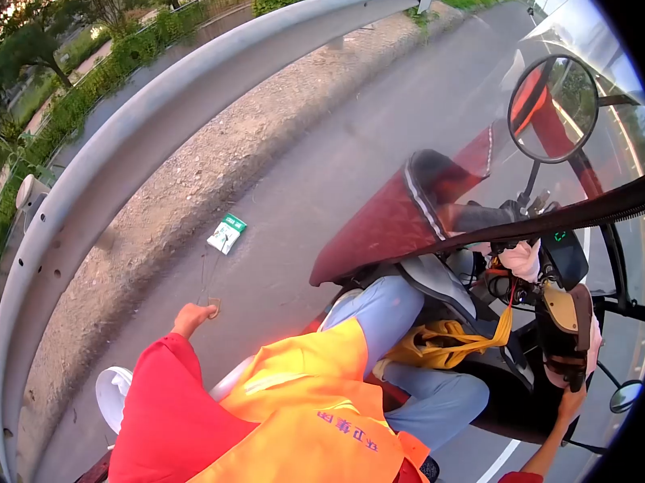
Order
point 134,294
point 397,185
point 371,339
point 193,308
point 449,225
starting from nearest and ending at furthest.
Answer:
point 449,225, point 397,185, point 371,339, point 193,308, point 134,294

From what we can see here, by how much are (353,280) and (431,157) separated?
2.399ft

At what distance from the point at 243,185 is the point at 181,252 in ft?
1.626

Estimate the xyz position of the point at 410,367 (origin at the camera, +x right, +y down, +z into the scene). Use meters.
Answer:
(0.300, 0.411, 0.702)

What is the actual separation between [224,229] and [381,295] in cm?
94.5

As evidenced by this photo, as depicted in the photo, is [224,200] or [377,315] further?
[224,200]

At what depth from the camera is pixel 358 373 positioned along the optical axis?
440 millimetres

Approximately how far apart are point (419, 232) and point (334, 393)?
0.970 ft

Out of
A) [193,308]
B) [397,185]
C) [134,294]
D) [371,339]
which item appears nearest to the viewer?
[397,185]

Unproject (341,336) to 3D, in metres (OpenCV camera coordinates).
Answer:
(0.041, 0.185, 0.456)

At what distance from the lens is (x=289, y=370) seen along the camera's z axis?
0.428 meters

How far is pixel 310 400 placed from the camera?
0.345 metres

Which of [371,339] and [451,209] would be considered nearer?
[451,209]

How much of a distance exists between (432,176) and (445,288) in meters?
0.238

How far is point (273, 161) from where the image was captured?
1.345m

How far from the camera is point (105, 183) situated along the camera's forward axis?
52.2cm

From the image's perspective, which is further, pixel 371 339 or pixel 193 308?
pixel 193 308

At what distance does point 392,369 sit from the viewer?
0.773m

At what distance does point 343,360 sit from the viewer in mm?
432

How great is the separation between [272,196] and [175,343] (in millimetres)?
994

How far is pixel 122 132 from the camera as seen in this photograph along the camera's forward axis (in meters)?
0.483

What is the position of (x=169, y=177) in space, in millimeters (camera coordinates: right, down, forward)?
(-829, -353, 1131)

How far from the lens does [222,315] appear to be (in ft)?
3.787
